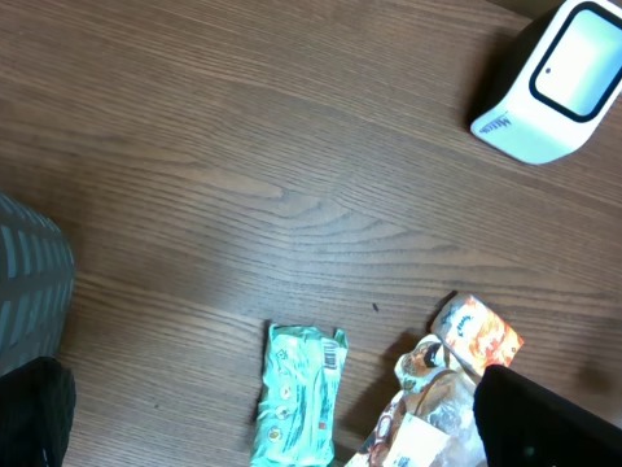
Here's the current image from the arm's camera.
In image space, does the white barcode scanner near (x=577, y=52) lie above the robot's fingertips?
Yes.

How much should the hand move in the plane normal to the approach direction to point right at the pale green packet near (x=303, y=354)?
1.2 in to the right, 7.2 in down.

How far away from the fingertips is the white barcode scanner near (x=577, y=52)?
Approx. 16.5 in.

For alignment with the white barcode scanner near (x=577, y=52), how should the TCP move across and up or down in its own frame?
10.4 in to the right, 2.2 in up.

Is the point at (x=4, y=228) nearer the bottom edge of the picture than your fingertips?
No.

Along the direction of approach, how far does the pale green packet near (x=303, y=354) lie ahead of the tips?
Approx. 8.4 in.

